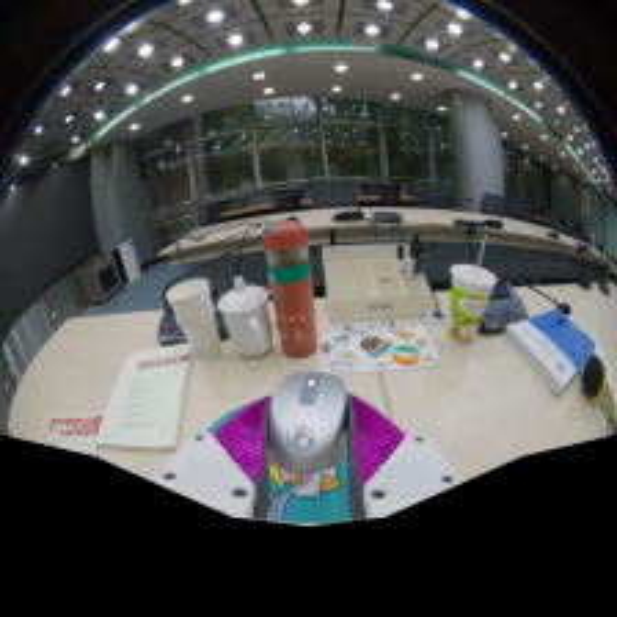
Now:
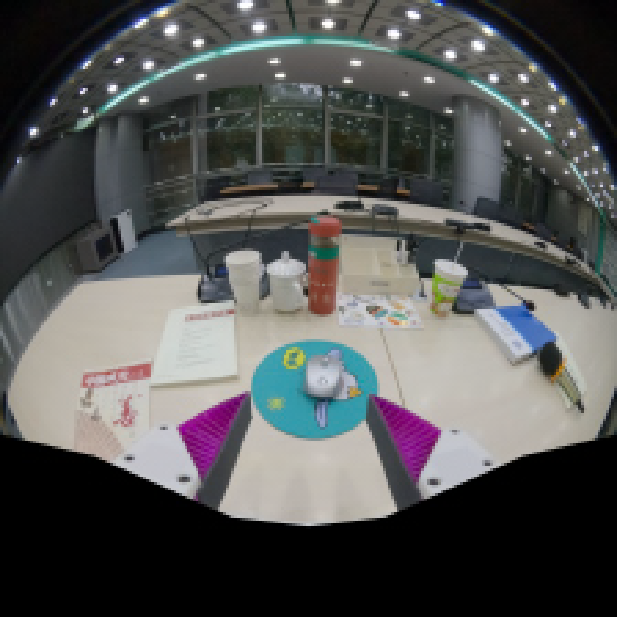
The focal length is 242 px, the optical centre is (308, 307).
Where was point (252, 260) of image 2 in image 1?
[198, 292]
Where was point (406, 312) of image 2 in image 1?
[416, 343]
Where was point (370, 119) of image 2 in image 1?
[365, 128]
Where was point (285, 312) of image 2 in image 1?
[249, 357]
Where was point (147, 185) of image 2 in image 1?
[148, 214]
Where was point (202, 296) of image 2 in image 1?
[161, 337]
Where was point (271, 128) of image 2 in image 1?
[269, 148]
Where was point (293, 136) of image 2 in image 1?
[293, 155]
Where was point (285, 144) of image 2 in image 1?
[286, 164]
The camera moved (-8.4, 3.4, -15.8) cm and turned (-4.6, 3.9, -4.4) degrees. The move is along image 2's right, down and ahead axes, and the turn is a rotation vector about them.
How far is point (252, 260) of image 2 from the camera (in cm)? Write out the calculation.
Match in image 1: (198, 292)
Lens distortion: too large to triangulate
Depth ≈ 50.6 cm
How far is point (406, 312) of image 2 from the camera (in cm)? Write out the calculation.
Match in image 1: (416, 343)
Lens distortion: too large to triangulate
Depth ≈ 58.9 cm
